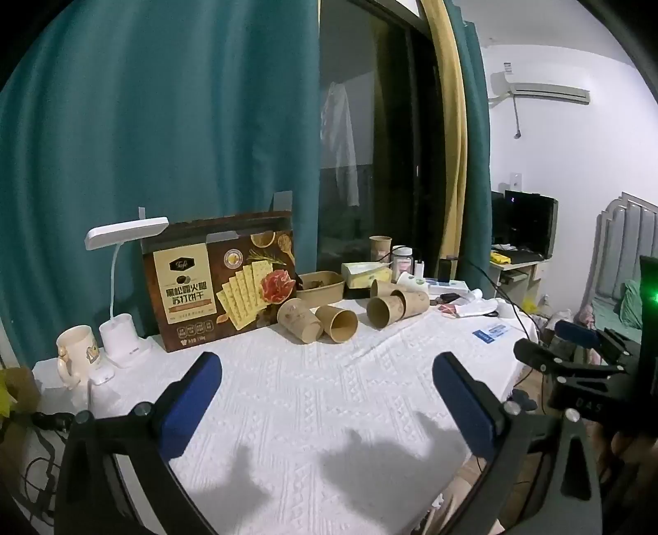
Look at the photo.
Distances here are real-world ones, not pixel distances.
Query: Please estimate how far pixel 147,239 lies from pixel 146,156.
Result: 20.9 cm.
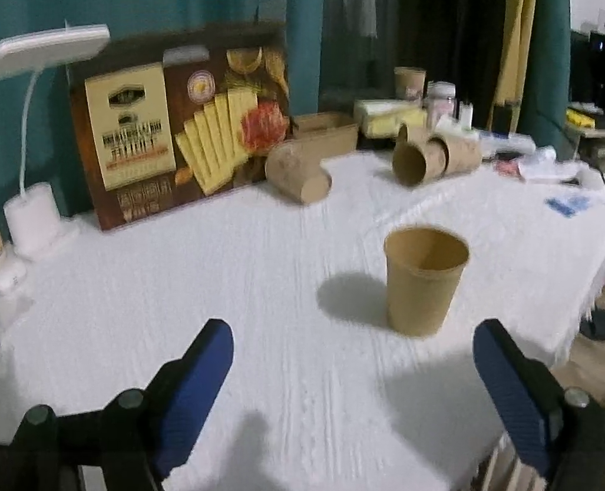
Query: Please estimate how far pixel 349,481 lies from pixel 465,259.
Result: 19.4 cm.
